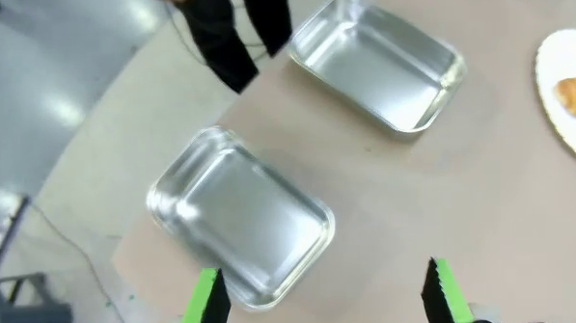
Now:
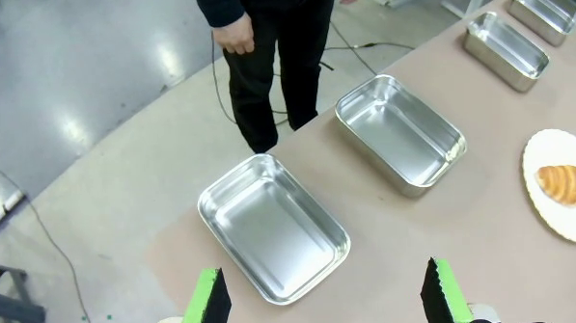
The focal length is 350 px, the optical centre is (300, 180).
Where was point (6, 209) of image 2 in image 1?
[12, 217]
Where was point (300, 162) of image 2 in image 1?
[263, 121]
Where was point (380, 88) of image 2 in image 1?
[343, 8]
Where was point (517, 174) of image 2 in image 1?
[531, 91]
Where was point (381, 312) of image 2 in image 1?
[386, 290]
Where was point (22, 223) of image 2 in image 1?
[29, 225]
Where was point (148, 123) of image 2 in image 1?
[125, 90]
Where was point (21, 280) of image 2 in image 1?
[41, 283]
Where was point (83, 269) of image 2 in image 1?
[96, 255]
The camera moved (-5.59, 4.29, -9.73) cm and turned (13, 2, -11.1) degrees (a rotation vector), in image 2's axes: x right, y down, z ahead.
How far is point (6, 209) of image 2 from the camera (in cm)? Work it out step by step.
Match in image 1: (12, 217)
Lens distortion: too large to triangulate
Depth by eye ≈ 142.4 cm
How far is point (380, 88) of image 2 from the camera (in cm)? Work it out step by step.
Match in image 1: (343, 8)
Lens distortion: too large to triangulate
Depth by eye ≈ 54.7 cm
